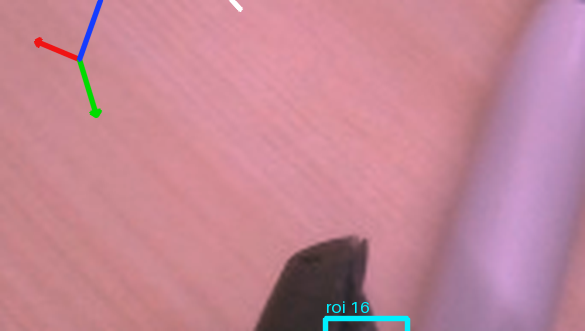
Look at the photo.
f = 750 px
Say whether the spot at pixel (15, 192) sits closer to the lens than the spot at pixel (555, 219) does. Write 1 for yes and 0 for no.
0
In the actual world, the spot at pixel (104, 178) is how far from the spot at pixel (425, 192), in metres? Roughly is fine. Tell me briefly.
I'd say 0.07 metres.
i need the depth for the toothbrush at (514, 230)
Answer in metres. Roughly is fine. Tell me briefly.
About 0.15 metres.
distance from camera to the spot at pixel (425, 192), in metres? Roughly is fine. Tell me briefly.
Depth: 0.17 metres.
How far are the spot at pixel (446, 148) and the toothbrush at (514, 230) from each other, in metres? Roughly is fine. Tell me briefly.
Looks like 0.03 metres.
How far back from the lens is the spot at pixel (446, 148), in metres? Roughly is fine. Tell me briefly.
0.17 metres from the camera.
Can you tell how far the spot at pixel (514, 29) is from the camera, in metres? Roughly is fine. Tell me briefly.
Maybe 0.18 metres.
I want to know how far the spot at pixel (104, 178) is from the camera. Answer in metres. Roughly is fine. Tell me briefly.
Roughly 0.17 metres from the viewpoint.
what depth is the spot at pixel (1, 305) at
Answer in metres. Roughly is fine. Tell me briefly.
Depth: 0.16 metres.
